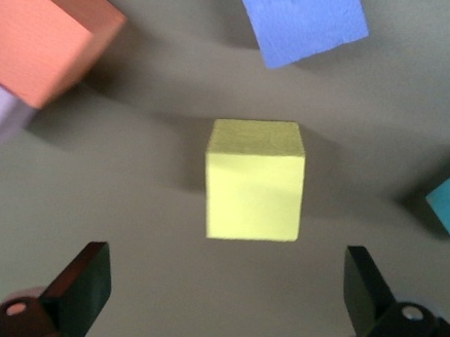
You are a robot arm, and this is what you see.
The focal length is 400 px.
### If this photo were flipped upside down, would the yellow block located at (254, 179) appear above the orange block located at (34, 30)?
yes

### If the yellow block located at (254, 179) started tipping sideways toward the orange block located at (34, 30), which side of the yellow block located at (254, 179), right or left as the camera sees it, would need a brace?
left

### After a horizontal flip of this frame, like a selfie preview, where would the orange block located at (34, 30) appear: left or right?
right

